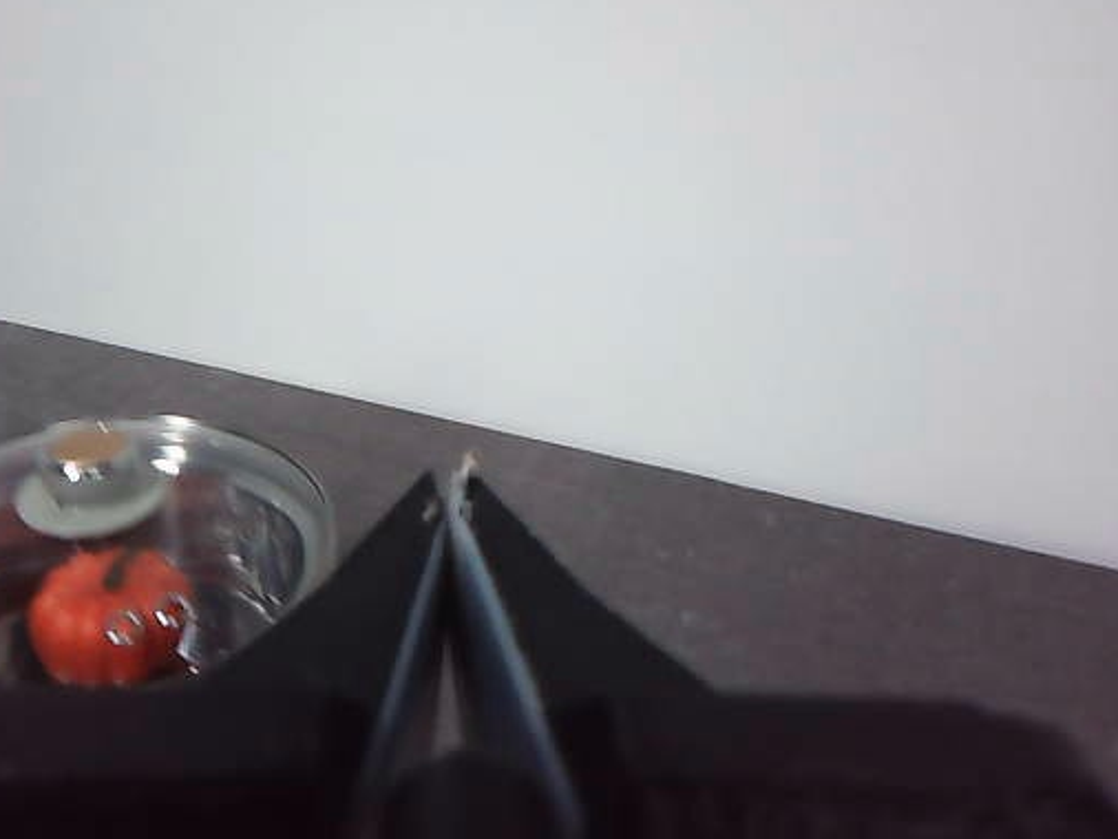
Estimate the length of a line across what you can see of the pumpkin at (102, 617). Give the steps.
Actual span ≈ 8.1 cm
Edges: (27, 617), (188, 617)
Span in pixels = 188 − 27 = 161 px
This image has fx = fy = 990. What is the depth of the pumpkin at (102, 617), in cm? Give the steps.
Depth = focal length × actual span / span in pixels = 990 × 8.1 / 161 = 49.8 cm
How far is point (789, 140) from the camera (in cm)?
72.7
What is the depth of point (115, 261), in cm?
102.1
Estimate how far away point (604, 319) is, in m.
0.840
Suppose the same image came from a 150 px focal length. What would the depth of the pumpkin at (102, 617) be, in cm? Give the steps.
Depth = focal length × actual span / span in pixels = 150 × 8.1 / 161 = 7.5 cm
